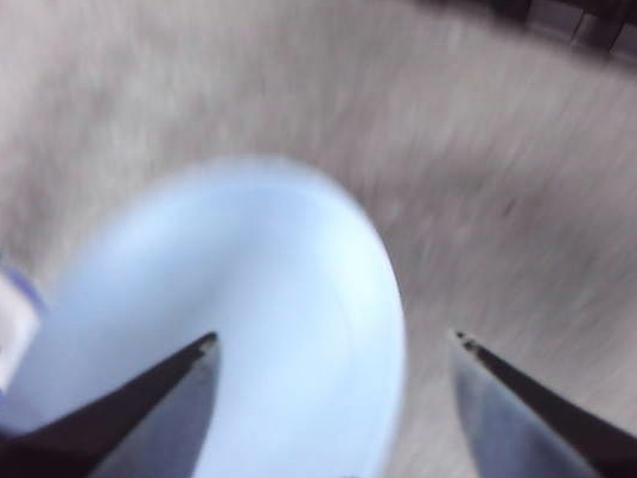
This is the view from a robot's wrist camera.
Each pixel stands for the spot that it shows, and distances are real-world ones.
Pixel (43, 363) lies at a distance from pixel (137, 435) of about 21 cm.
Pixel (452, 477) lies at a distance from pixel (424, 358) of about 8 cm.
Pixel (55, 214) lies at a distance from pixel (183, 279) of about 30 cm.
